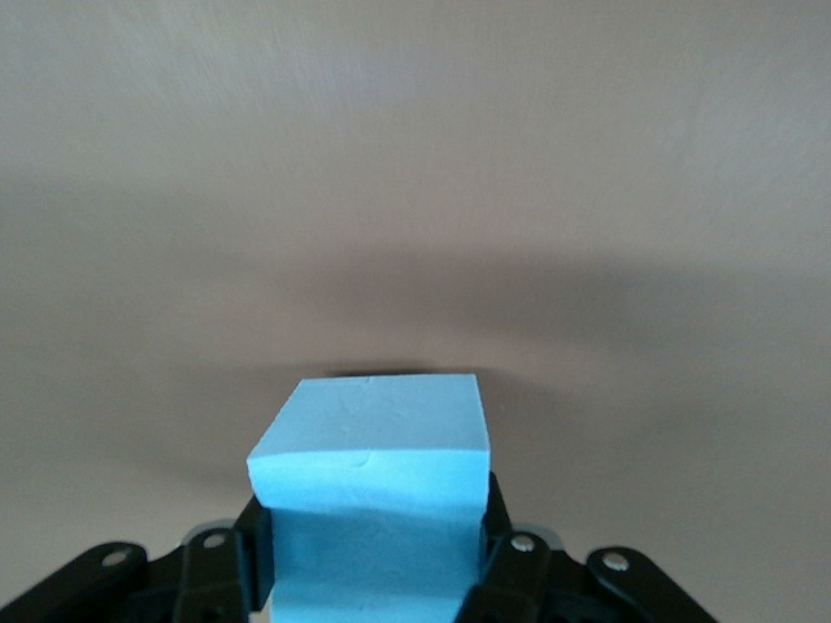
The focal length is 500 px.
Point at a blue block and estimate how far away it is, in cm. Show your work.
Pixel: (370, 466)
Opposite edges: (261, 502), (485, 497)
Size in pixels = √((485 - 261)² + (502 - 497)²) = 224 px
Actual size ≈ 5.9 cm
Depth = focal length · actual size / size in pixels = 500 · 5.9 / 224 = 13.2 cm
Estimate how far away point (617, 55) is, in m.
0.170
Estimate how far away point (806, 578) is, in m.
0.226
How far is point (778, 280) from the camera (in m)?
0.191
